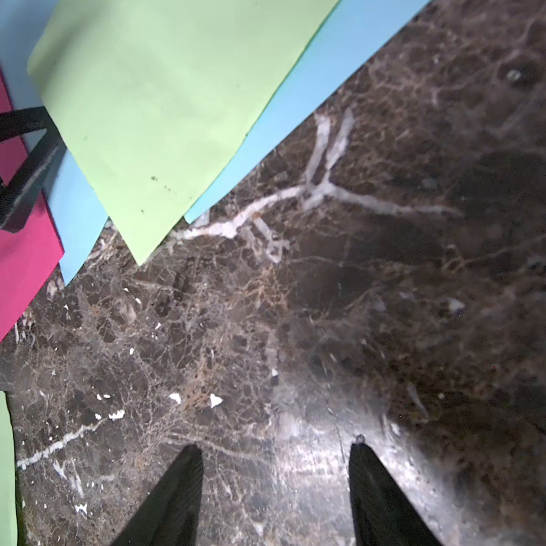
Relative to my fingers, the large pale blue paper sheet at [364, 23] is on my right.
In the tool frame, the up-or-down offset from the tool line to the large pale blue paper sheet at [364, 23] is 114 millimeters up.
Looking down the gripper's axis, the fingertips are behind the large pale blue paper sheet at [364, 23] by 66 millimeters.
